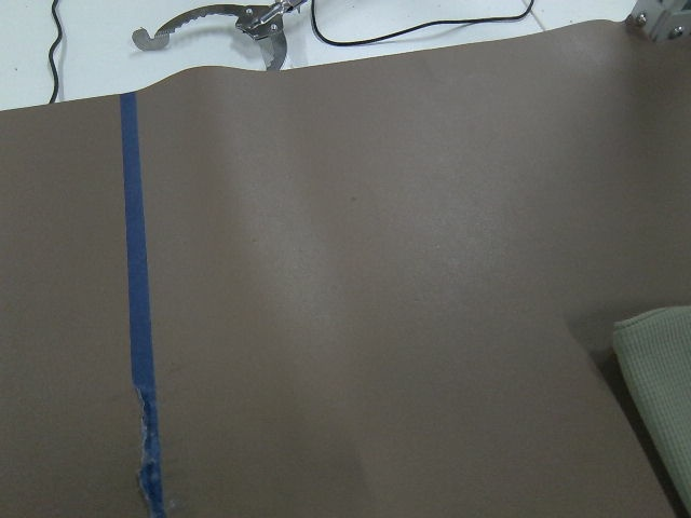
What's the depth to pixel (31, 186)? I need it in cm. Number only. 28.8
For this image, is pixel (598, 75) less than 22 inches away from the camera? Yes.
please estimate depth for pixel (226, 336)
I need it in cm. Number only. 24.6
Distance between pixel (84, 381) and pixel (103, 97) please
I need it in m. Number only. 0.190
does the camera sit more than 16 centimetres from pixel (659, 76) Yes.
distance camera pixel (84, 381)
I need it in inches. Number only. 9.2
